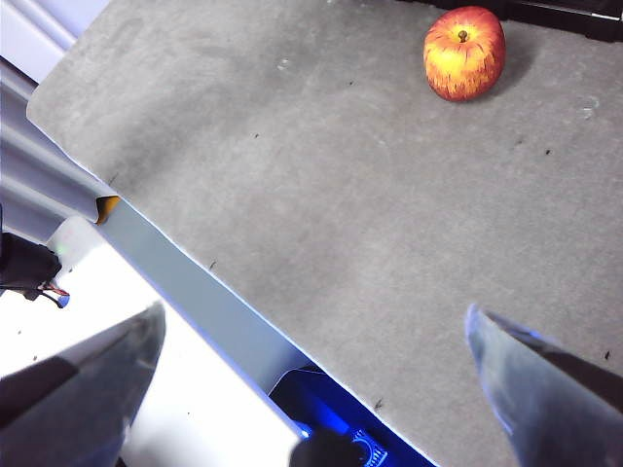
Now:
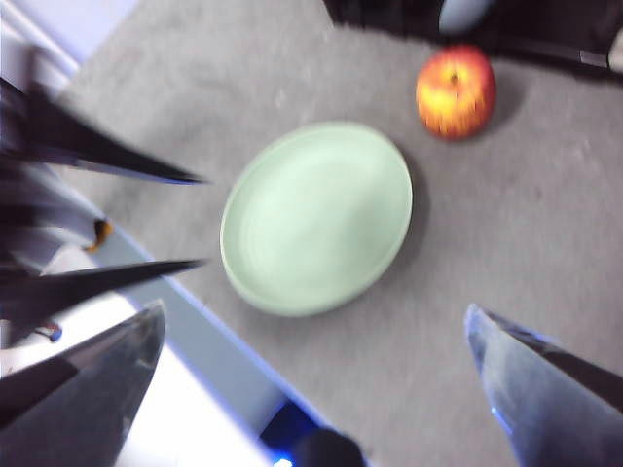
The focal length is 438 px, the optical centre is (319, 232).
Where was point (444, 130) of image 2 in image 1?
[452, 90]
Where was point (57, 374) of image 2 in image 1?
on the gripper
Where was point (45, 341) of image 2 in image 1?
[52, 306]
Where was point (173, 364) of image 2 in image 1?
[181, 328]
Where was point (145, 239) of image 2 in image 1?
[150, 207]
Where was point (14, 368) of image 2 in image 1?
[22, 334]
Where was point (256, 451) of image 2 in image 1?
[265, 410]
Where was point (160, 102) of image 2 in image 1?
[160, 71]
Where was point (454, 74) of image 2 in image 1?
[462, 30]
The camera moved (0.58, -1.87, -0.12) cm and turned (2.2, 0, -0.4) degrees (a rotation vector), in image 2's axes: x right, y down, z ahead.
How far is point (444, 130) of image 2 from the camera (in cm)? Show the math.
In image 1: (452, 90)
Lens distortion: small
Corrected for the turn = (452, 90) rotated by (-2.2, 0, 0.4) degrees = (451, 109)
Disparity in y = 109 - 130 = -21 px
Pixels from centre = 109 - 232 = -123 px
Depth = (focal length · move down - pixels from centre · move ahead) / disparity = (438 · (-1.87) - (-123) · (-0.12)) / (-21) = (-819.06 - 14.76) / (-21) = -833.82 / (-21) = 39.7 cm
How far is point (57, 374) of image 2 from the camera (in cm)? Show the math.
In image 1: it moves with the camera, so can't triangulate
Estimated depth ≈ 8.7 cm
